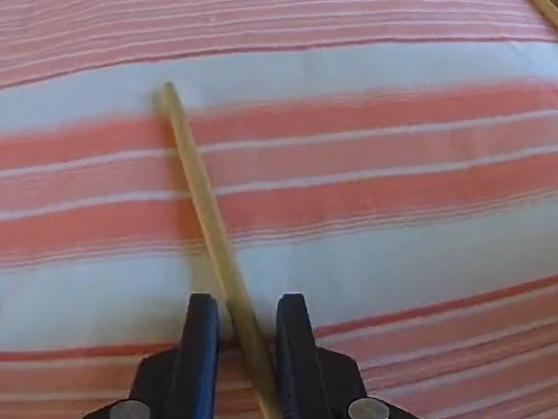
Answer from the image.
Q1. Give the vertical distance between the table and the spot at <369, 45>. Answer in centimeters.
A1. ~0 centimetres

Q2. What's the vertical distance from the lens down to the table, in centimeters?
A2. ~12 centimetres

